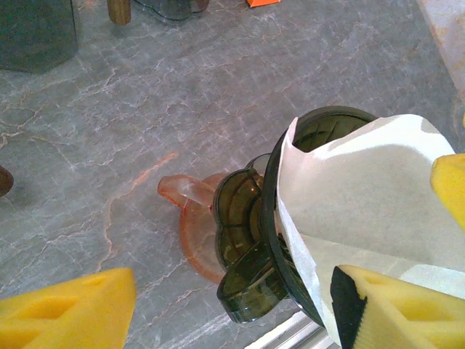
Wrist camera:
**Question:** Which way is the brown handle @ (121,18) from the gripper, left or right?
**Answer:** Left, as far as I can tell.

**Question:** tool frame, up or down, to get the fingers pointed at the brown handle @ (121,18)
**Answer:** You'd move up.

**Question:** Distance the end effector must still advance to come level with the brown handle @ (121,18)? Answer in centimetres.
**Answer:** Still 22 centimetres.

